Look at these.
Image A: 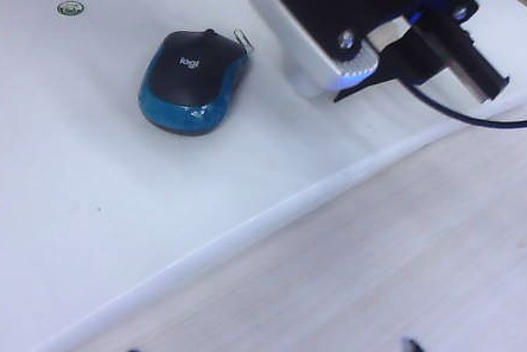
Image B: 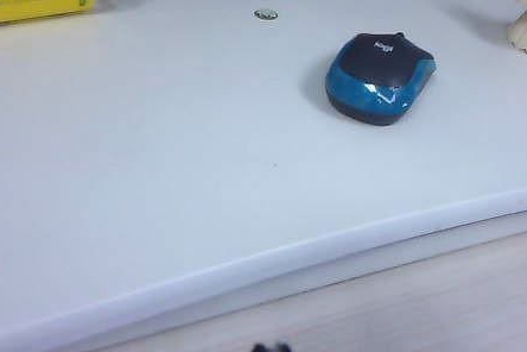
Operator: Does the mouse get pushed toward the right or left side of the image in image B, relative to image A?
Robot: right
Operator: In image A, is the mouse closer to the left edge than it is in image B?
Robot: yes
